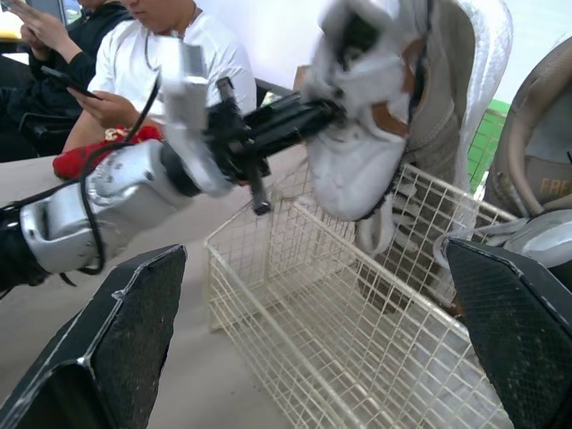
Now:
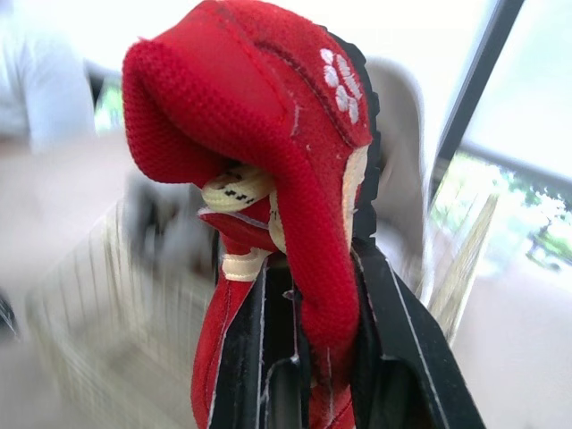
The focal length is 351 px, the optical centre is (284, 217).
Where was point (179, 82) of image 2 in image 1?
moved
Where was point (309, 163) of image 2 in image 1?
moved
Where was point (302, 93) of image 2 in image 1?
moved
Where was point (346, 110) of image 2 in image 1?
moved
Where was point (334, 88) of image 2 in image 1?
moved
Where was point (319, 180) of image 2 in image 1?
moved
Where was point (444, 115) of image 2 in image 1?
out of view
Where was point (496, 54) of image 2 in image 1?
out of view
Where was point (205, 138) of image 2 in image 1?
on the gripper
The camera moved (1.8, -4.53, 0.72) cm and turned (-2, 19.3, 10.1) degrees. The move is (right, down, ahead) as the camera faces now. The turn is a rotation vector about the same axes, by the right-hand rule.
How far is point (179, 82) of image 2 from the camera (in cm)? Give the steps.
Match in image 1: it moved, so can't triangulate
Estimated depth ≈ 5.3 cm
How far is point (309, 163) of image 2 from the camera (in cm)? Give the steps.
Match in image 1: it moved, so can't triangulate
Estimated depth ≈ 6.0 cm
